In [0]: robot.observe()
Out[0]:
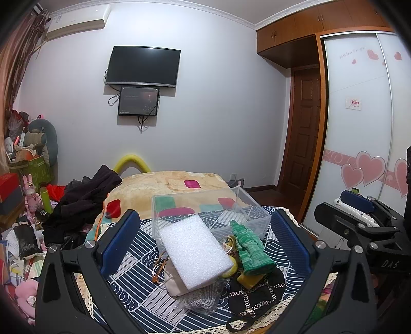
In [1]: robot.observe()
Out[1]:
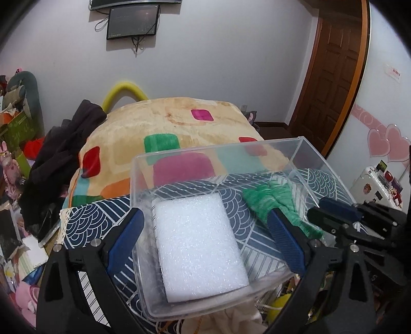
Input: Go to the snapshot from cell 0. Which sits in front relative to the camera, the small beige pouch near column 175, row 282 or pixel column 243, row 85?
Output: The small beige pouch near column 175, row 282
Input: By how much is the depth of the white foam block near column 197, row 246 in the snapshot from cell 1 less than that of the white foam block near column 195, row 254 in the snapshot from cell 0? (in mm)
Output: 68 mm
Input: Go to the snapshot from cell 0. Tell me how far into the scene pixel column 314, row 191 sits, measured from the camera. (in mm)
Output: 1197 mm
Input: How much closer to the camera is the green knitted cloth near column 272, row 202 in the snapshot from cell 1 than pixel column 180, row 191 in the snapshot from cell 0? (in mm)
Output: 623 mm
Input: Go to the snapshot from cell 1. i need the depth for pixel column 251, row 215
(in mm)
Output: 200 mm
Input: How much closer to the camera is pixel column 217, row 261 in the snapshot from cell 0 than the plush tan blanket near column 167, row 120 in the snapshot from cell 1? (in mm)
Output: 341 mm
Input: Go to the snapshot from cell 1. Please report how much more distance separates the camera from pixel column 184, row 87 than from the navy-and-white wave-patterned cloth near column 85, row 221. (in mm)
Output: 1160 mm
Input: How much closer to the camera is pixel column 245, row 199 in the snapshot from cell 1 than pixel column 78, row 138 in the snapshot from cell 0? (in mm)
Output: 997 mm
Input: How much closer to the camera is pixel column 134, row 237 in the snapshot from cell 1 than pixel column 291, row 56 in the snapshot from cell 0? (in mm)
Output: 1415 mm
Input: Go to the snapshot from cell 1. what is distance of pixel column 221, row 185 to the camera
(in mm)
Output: 230 mm
